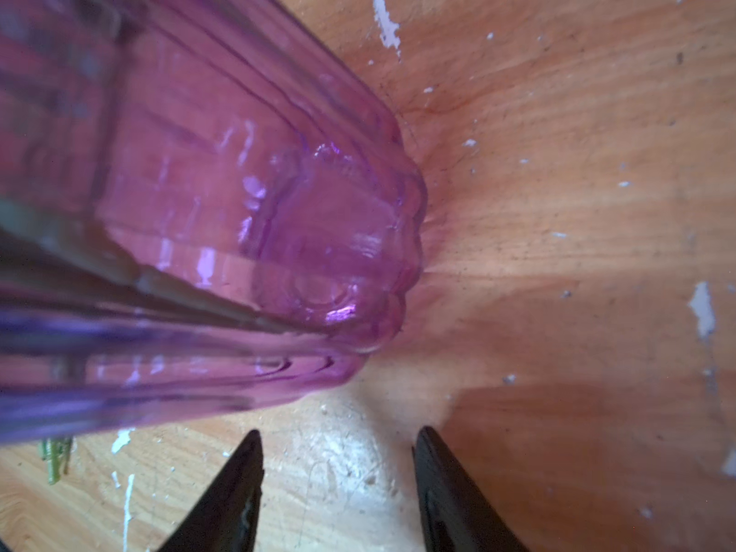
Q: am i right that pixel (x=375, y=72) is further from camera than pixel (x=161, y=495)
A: No
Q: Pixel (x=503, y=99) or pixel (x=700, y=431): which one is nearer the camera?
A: pixel (x=700, y=431)
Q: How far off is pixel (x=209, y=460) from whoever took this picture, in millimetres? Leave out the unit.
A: 148
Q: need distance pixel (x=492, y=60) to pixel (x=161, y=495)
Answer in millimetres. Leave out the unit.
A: 243
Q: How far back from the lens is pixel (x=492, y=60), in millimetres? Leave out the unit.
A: 111
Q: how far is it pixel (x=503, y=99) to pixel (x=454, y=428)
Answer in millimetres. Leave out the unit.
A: 105
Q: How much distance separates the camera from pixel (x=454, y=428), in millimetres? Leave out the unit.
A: 105
